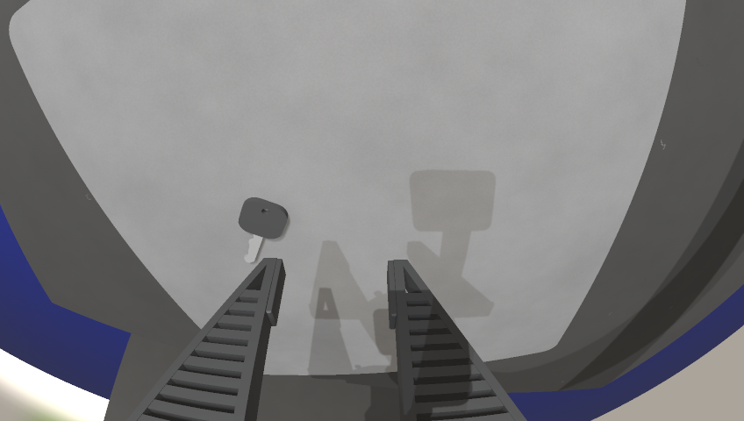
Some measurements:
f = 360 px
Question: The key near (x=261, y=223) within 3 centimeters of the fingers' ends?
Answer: Nope

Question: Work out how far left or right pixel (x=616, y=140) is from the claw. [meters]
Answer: Right 0.130 meters

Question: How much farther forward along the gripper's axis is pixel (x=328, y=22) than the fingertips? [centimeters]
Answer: 4.5 centimeters

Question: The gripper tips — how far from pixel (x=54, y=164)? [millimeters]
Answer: 175 millimeters

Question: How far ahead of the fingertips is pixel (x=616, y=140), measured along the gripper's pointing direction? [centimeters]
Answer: 4.7 centimeters

